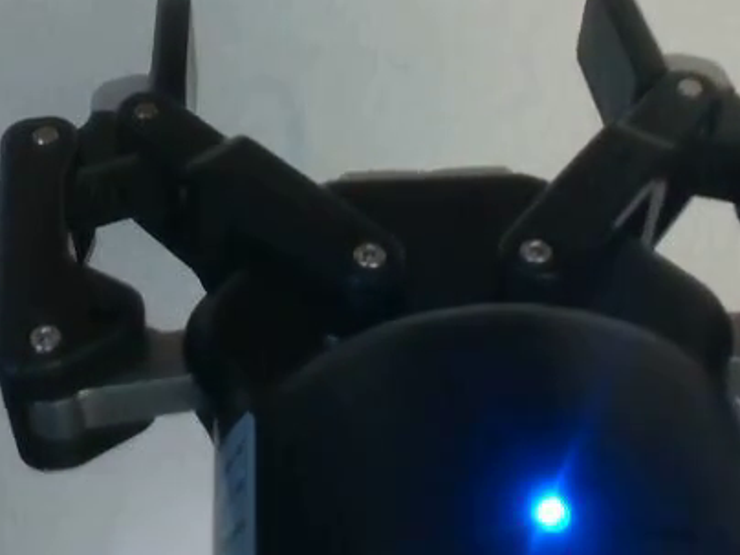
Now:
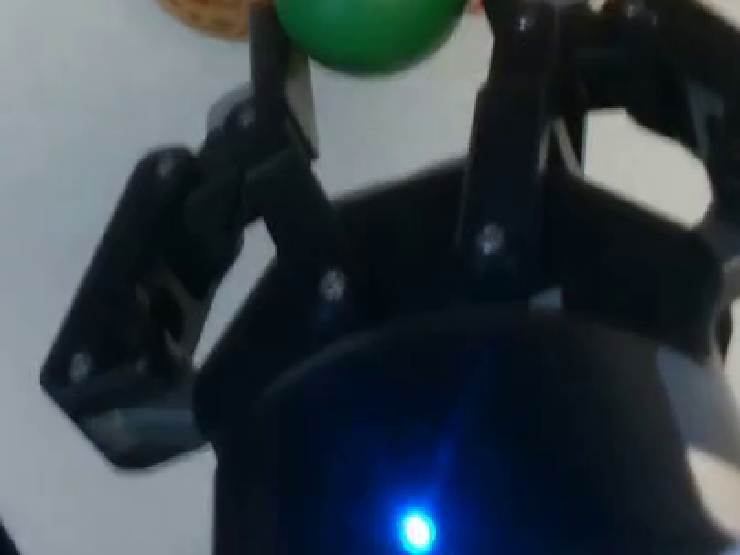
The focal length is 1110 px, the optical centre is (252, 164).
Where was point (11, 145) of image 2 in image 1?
out of view
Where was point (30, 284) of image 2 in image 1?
out of view
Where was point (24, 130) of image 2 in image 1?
out of view
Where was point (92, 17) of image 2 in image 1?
out of view
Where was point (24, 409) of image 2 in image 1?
out of view
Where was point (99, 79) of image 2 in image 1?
out of view
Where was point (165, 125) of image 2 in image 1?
out of view
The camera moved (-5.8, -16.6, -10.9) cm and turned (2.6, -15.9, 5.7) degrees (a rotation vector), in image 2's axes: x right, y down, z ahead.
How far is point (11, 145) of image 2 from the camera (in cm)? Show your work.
Match in image 1: out of view, so can't triangulate
Estimated depth ≈ 50.1 cm
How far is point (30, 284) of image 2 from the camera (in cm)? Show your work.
Match in image 1: out of view, so can't triangulate
Estimated depth ≈ 54.7 cm
